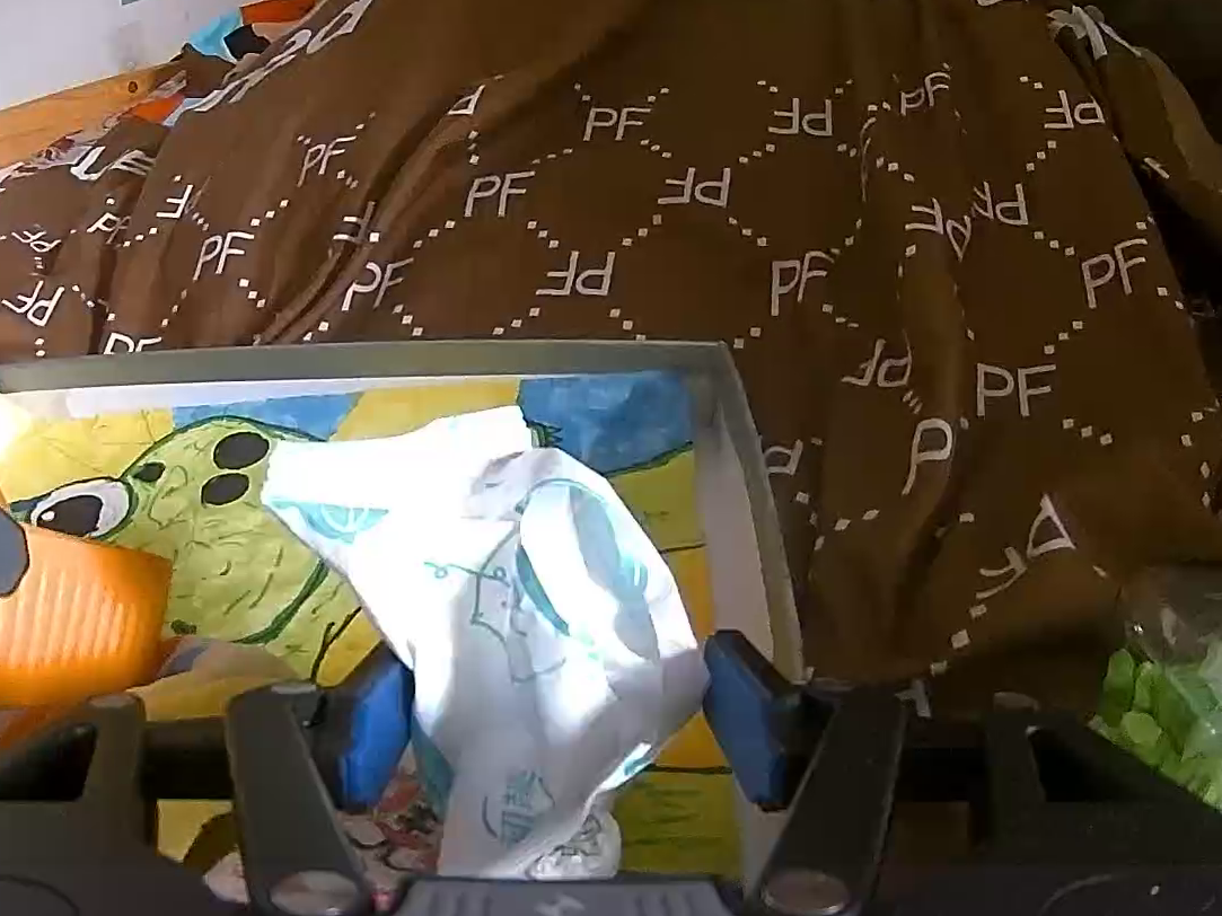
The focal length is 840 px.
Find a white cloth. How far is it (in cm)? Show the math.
Position in the image: (498, 563)
Opposite edges: (409, 665), (654, 547)
Apparent size = sqrt((654 - 409)**2 + (665 - 547)**2) = 272 px
True size ~ 4.2 cm
Depth = focal length * true size / apparent size = 840 * 4.2 / 272 = 13.0 cm
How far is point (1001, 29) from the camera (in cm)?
37.6
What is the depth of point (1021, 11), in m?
0.390
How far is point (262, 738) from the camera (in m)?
0.079
